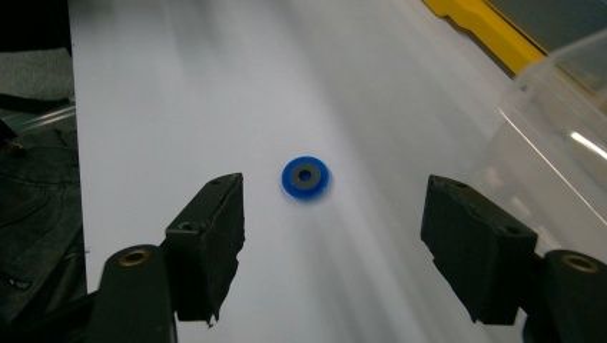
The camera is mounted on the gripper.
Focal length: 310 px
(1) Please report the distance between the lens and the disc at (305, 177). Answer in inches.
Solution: 7.7 in
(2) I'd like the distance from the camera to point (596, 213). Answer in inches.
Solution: 6.7 in
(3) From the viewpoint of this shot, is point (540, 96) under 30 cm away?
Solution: yes
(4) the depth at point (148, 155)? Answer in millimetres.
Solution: 219 mm
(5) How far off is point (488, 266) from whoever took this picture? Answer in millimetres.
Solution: 71 mm
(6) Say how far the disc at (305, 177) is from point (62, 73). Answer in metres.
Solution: 1.024 m
